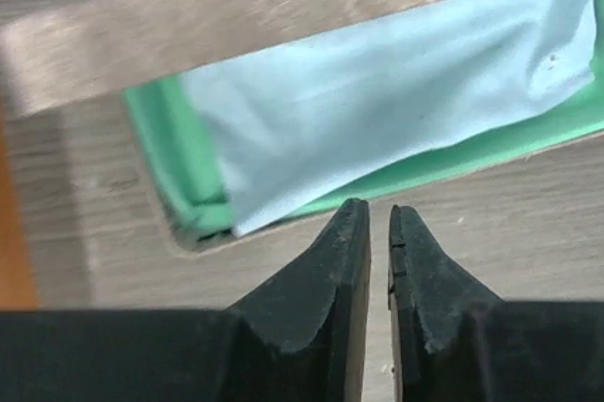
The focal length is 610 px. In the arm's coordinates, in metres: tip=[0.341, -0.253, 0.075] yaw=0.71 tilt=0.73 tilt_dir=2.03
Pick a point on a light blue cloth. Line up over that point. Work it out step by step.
Light blue cloth: at (363, 95)
Where the gripper would land: (348, 180)
Error right in the image ≈ 0.006 m
Error up in the image ≈ 0.027 m
Image right, in the arm's axes = (cos(yaw), sin(yaw)) = (cos(0.71), sin(0.71)) = (0.758, 0.652)
Image up, in the arm's axes = (-sin(yaw), cos(yaw)) = (-0.652, 0.758)
Move = error right * image right + error up * image up = 0.006 * (0.758, 0.652) + 0.027 * (-0.652, 0.758) = (-0.013, 0.024) m
Target = tip + move = (0.341, -0.253) + (-0.013, 0.024) = (0.328, -0.229) m
Length of the move = sqrt((-0.013)^2 + 0.024^2) = 0.027 m
Lined up to begin with (within 0.02 m)? 0.027 >= 0.02, so no
